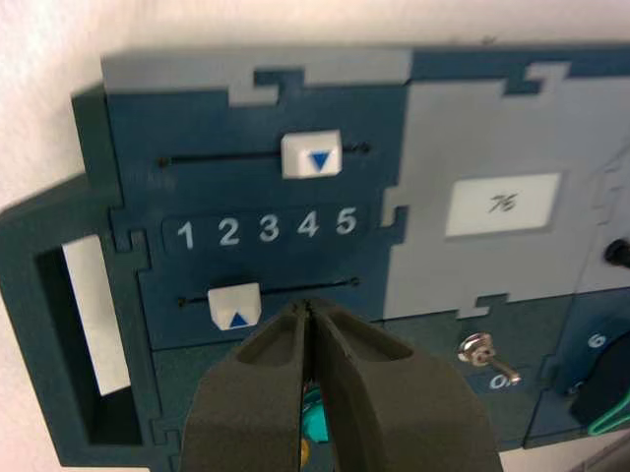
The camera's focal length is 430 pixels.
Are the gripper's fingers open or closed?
Closed

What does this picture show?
A dark gripper is in front of a blue and grey panel of interlocking pieces, with two white sliders, the numbers 1 to 5, a small display and a metal toggle switch, on a pale surface.

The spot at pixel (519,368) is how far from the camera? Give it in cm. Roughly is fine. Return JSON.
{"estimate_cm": 23}

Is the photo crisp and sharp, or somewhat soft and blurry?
Somewhat soft and blurry

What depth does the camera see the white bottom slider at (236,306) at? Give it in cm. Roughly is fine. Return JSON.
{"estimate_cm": 15}

